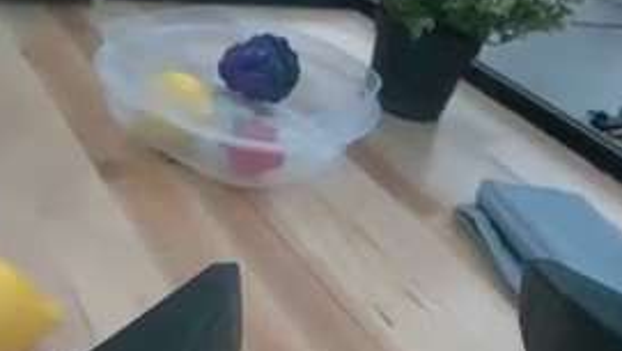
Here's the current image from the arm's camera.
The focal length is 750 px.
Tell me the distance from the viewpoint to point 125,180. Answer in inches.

~16.7 in

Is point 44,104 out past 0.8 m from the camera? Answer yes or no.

No

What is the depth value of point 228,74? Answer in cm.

~53.5 cm

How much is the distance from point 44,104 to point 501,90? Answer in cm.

~41.4 cm

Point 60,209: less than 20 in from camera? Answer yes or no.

Yes

